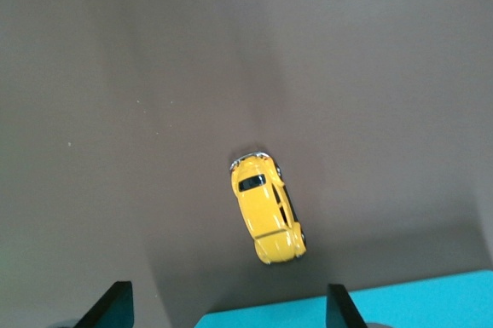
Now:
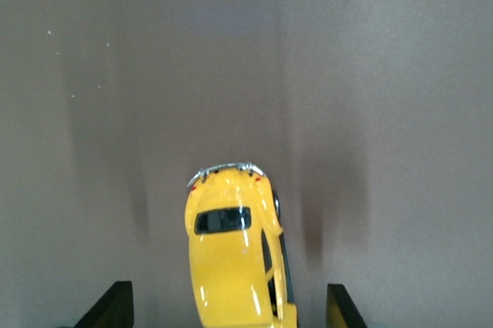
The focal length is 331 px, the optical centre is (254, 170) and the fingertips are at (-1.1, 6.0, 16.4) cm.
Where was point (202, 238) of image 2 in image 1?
[243, 195]
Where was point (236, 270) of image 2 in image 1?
[263, 206]
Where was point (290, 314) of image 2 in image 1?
[296, 226]
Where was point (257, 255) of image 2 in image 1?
[272, 196]
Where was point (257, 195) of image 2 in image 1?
[266, 167]
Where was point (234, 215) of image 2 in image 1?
[257, 179]
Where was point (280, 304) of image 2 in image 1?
[288, 219]
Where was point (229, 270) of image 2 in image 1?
[259, 207]
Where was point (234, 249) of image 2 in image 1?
[259, 196]
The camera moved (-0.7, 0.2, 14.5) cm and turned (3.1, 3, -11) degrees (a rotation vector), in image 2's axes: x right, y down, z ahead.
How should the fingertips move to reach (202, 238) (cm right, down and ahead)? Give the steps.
Same point in image 1: (243, 195)
Lens distortion: small, but the point shifts too little to triangulate reliably
Depth by eye ≈ 14.8 cm
Right of the camera = (x - centre x) · depth / focal length = (202 - 254) · 14.8 / 331 = -2.3 cm
Down from the camera = (y - centre y) · depth / focal length = (238 - 170) · 14.8 / 331 = 3.0 cm
Offset = (right, down, depth) - fingertips = (-2.3, 3.0, 14.8) - (-1.1, 6.0, 16.4) = (-1.2, -3.0, -1.6) cm
Between the fingers? no
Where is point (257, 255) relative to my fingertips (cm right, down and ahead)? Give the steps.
Same point in image 1: (272, 196)
Lens distortion: small
With the camera's turn undone = (272, 196) rotated by (-3.1, -3, 11) degrees = (248, 215)
Disparity in y = 215 - 255 = -40 px
Pixels from centre = 215 - 170 = 45 px
Depth = (focal length · move down - pixels from centre · move ahead) / disparity = (331 · 0.2 - 45 · 14.5) / (-40) = (66.2 - 652.5) / (-40) = -586.3 / (-40) = 14.7 cm
Right of the camera = (x - centre x) · depth / focal length = (257 - 254) · 14.7 / 331 = 0.1 cm
Down from the camera = (y - centre y) · depth / focal length = (255 - 170) · 14.7 / 331 = 3.8 cm
Offset = (right, down, depth) - fingertips = (0.1, 3.8, 14.7) - (-1.1, 6.0, 16.4) = (1.2, -2.2, -1.7) cm
Between the fingers? no
